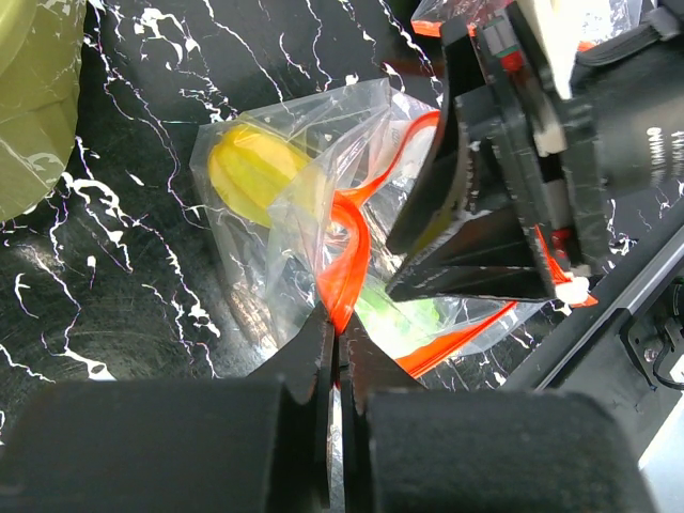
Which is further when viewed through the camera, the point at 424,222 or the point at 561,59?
the point at 424,222

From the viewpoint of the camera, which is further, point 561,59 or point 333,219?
point 333,219

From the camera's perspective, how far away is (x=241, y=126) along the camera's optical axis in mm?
252

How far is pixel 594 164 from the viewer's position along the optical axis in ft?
0.42

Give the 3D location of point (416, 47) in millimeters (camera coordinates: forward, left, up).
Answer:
(373, -66, 192)

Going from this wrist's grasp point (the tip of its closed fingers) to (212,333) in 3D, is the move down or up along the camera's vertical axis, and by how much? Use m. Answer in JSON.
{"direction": "down", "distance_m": 0.030}

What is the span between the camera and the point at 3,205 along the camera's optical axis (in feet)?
0.69

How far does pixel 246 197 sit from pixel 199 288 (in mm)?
74

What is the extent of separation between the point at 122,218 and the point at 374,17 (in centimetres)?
26.8

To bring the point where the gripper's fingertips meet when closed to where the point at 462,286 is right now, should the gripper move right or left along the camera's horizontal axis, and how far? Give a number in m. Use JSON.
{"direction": "right", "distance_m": 0.060}

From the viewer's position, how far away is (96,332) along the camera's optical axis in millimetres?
253

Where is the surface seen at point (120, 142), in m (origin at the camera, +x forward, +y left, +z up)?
(0.271, 0.146, 0.077)

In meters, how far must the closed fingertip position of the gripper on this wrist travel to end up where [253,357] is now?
0.16

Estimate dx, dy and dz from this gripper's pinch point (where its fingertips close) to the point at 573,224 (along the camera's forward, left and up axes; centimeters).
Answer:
(0.9, -9.0, 3.3)

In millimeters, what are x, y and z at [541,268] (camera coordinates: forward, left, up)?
(172, -82, -3)

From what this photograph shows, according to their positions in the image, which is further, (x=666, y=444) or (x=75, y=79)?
(x=666, y=444)

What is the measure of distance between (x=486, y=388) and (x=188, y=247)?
0.27m

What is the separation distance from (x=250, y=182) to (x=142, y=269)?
93 mm

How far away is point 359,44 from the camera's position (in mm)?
351

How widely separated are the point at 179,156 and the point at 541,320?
1.119 ft

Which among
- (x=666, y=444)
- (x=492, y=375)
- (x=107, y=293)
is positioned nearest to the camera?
(x=107, y=293)

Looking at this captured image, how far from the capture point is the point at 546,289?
0.593 ft

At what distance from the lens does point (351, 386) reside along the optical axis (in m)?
0.08

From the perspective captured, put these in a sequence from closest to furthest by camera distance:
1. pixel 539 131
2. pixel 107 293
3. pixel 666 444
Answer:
1. pixel 539 131
2. pixel 107 293
3. pixel 666 444

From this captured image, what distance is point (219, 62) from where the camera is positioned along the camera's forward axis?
0.30m

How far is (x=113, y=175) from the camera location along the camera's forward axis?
267 mm

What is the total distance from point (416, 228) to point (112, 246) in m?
0.19
